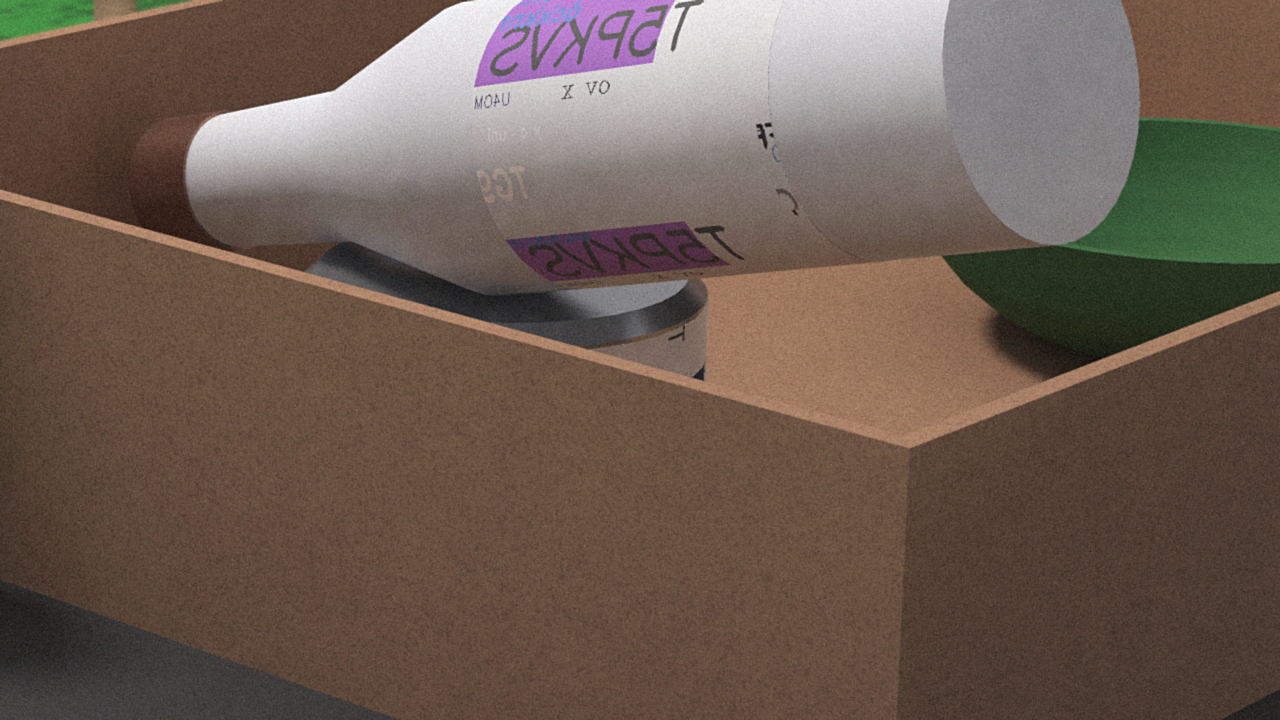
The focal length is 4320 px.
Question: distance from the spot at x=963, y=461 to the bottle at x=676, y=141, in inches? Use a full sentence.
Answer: The vector from the spot at x=963, y=461 to the bottle at x=676, y=141 has a length of 5.4in.

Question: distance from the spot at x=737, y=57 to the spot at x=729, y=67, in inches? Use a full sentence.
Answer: The vector from the spot at x=737, y=57 to the spot at x=729, y=67 has a length of 0.1in.

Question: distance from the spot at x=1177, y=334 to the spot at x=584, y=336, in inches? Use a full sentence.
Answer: The vector from the spot at x=1177, y=334 to the spot at x=584, y=336 has a length of 6.4in.

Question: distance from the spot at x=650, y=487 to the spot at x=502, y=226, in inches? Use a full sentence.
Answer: The vector from the spot at x=650, y=487 to the spot at x=502, y=226 has a length of 5.6in.

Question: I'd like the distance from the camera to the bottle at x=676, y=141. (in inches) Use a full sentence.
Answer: The bottle at x=676, y=141 has a depth from the camera of 31.6in.

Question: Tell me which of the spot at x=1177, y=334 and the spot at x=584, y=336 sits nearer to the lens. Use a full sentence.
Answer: From the camera's viewpoint, the closer of the spot at x=1177, y=334 and the spot at x=584, y=336 is the spot at x=1177, y=334.

